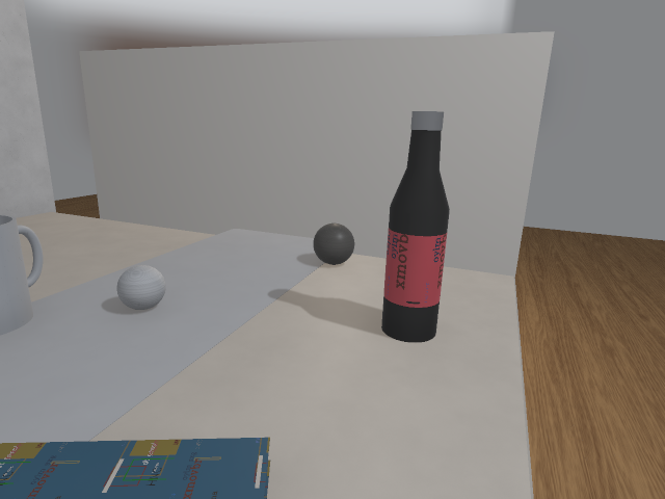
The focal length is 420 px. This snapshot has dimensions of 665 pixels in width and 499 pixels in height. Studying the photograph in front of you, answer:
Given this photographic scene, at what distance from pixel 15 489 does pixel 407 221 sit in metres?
0.344

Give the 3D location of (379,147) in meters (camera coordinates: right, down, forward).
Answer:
(0.093, -0.201, 0.830)

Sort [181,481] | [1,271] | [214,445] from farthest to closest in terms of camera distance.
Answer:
[1,271]
[214,445]
[181,481]

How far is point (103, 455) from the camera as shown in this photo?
0.256 metres

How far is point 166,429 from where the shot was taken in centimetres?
30.7

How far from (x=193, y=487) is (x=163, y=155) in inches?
36.50

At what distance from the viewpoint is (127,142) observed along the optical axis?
1.055 m

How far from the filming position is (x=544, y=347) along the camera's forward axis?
1955mm

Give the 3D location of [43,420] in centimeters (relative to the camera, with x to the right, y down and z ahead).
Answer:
(-21.3, 12.6, 31.1)

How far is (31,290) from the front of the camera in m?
0.545

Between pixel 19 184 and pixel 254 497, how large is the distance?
38.94 inches

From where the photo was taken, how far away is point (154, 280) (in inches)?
19.01

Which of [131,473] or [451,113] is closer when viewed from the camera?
[131,473]

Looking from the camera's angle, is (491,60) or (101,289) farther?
(491,60)

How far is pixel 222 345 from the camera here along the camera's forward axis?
42.5cm

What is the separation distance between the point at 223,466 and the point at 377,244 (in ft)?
2.182

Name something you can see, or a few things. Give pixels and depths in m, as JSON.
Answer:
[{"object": "mug", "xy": [15, 274], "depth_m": 0.438}, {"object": "bottle", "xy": [417, 237], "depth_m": 0.412}, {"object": "ball", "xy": [141, 287], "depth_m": 0.472}]

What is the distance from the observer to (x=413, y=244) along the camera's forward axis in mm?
415
